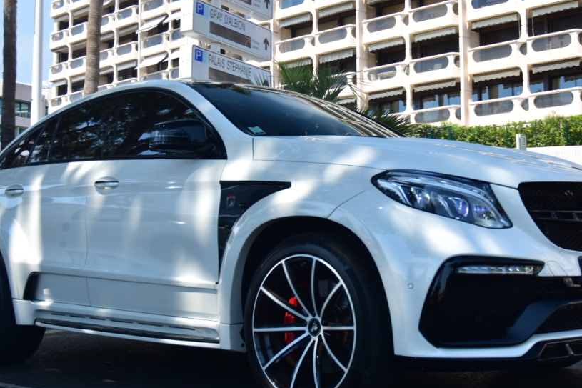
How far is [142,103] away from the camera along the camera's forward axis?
187 inches

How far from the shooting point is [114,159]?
463 centimetres

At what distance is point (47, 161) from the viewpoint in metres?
5.21

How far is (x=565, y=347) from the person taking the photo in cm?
312

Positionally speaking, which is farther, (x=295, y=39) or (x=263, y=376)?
(x=295, y=39)

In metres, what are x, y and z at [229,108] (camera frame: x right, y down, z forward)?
(-0.32, -0.45, 4.29)

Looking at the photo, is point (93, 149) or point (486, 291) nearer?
point (486, 291)

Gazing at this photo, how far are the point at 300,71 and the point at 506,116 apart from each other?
68.2 ft

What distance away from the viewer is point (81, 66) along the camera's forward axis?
56.8 m

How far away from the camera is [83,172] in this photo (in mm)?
4765

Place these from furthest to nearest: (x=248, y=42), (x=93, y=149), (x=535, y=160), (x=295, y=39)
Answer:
(x=295, y=39) > (x=248, y=42) > (x=93, y=149) > (x=535, y=160)

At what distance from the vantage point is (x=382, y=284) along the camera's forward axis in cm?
329

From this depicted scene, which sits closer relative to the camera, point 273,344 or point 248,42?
point 273,344

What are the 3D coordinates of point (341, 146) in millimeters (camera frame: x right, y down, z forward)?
(229, -216, 3624)

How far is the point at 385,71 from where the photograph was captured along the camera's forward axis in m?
37.8

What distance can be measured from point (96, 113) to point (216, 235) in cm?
158

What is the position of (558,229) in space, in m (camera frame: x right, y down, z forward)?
(1.14, 0.15, 3.36)

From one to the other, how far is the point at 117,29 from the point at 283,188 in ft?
173

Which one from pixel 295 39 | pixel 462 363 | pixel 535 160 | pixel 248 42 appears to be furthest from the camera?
pixel 295 39

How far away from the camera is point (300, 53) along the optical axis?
137 feet

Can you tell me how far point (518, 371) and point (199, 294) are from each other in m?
1.98

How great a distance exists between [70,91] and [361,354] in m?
57.8

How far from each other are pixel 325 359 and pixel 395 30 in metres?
35.5
